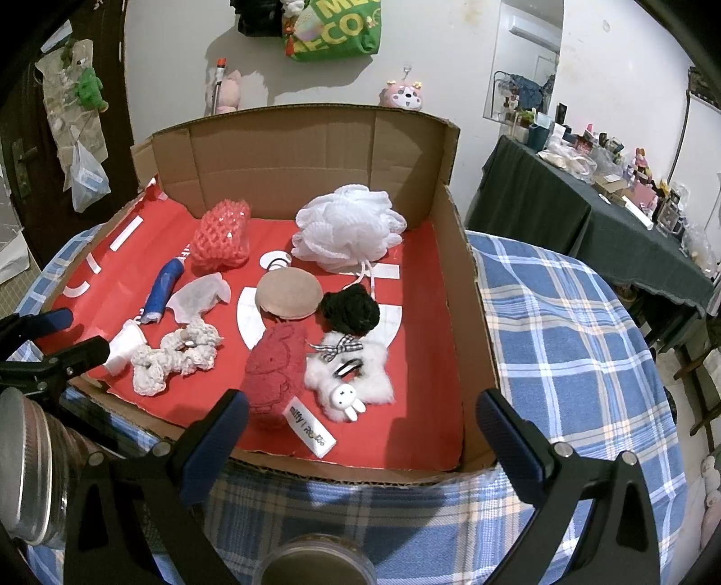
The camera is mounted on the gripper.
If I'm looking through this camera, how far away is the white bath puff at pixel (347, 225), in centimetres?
Somewhere near 20.7 cm.

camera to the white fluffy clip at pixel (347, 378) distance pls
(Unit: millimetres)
172 mm.

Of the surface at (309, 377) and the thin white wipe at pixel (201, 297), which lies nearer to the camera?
The surface at (309, 377), it seems.

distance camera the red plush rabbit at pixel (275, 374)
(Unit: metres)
Looks like 0.146 m.

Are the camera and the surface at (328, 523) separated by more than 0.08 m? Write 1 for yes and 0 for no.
1

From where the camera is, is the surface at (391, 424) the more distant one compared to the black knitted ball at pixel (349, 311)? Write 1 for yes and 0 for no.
0

